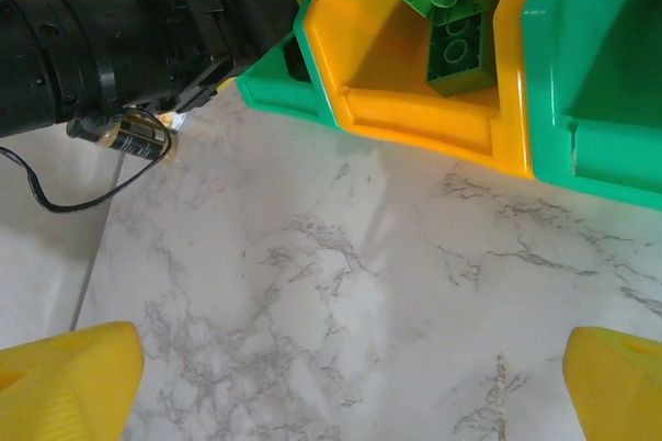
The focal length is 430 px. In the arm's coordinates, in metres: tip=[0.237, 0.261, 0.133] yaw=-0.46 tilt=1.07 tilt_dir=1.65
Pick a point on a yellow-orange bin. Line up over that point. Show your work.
Yellow-orange bin: pixel (368, 40)
Where the gripper would land: (559, 360)
Gap right in the picture ≈ -0.056 m
Gap up in the picture ≈ 0.167 m
Picture right, in the arm's axes = (cos(yaw), sin(yaw)) = (cos(-0.46), sin(-0.46)) = (0.896, -0.444)
Picture up, in the arm's axes = (-sin(yaw), cos(yaw)) = (0.444, 0.896)
Move = gap right × picture right + gap up × picture up = -0.056 × (0.896, -0.444) + 0.167 × (0.444, 0.896) = (0.024, 0.174) m
Goal = tip + move = (0.237, 0.261) + (0.024, 0.174) = (0.261, 0.435) m
Length of the move = √(0.024² + 0.174²) = 0.176 m
Lined up to begin with (within 0.02 m)? 0.176 ≥ 0.02, so no
